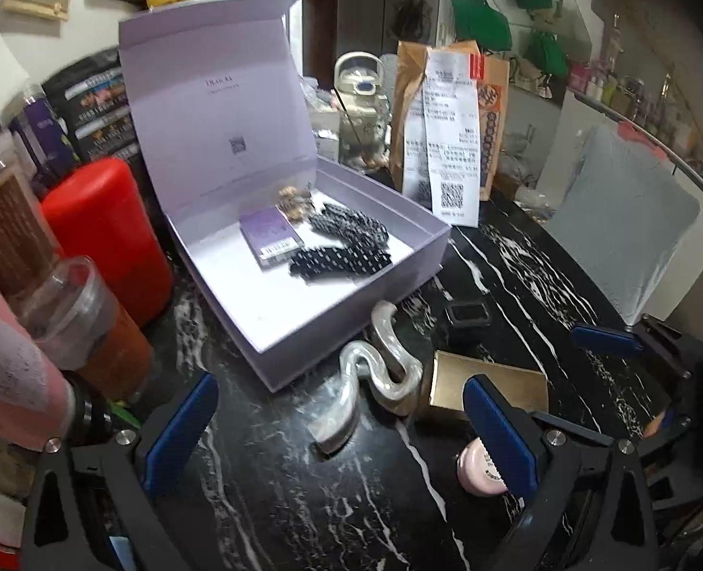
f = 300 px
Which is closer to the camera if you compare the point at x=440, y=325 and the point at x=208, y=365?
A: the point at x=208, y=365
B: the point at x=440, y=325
A

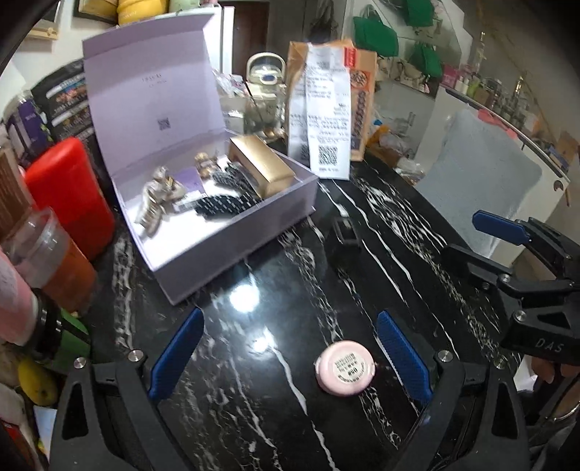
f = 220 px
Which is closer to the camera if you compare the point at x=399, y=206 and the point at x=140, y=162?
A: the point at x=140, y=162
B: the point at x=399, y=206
A

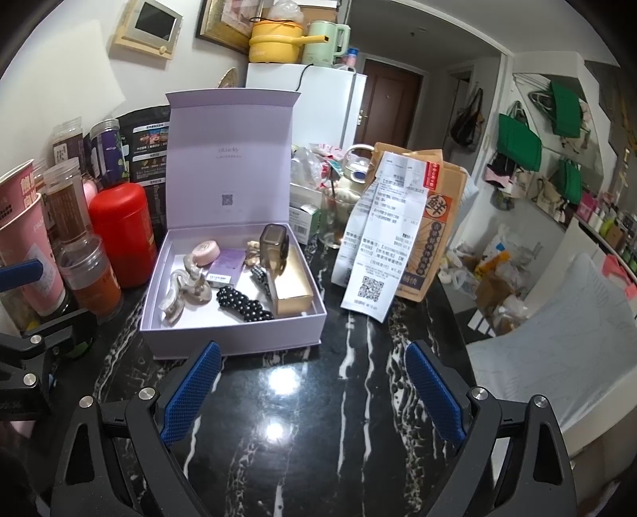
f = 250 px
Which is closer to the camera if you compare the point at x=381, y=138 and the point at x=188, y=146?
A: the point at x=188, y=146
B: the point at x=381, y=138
A

